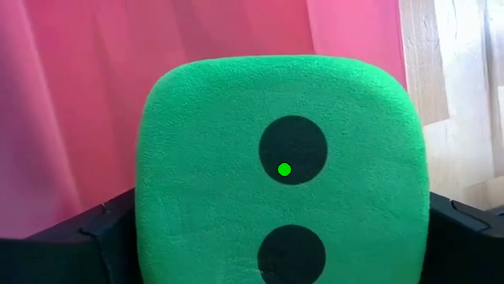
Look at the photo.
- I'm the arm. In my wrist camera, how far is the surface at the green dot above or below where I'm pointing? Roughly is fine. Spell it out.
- up twenty-eight millimetres
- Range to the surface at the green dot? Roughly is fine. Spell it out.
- sixty-two millimetres
